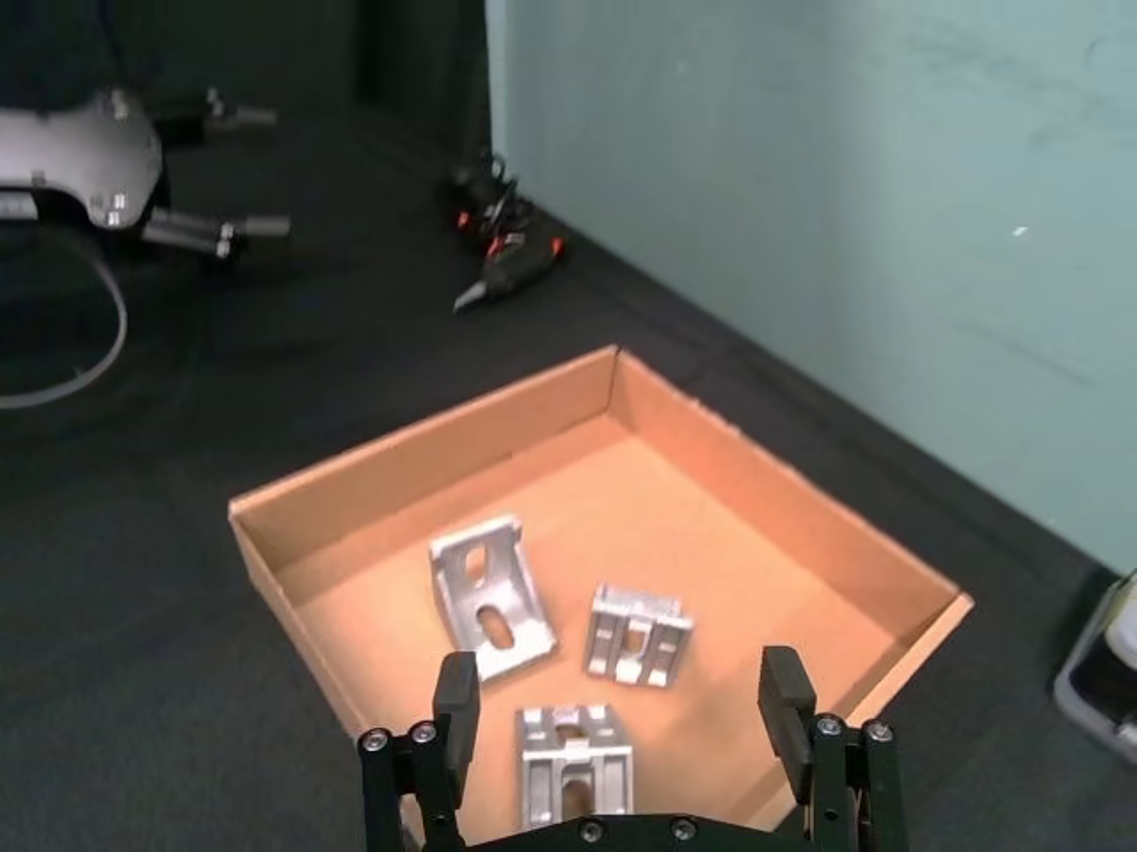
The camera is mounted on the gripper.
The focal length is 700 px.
Length of the silver bracket at <487, 599>?
(a) 5.5 cm (b) 11.4 cm (c) 1.3 cm (d) 2.7 cm
(a)

Hey, how wide's the silver bracket at <487, 599>?
(a) 3.6 cm (b) 2.0 cm (c) 0.6 cm (d) 1.1 cm
(a)

Which is the more distant of the box at <636, 492> and the silver bracket at <487, 599>?
(a) the silver bracket (b) the box
(b)

Calculate the distance from the silver bracket at <487, 599> to the box at <636, 492>.
(a) 4.9 cm (b) 10.4 cm
(b)

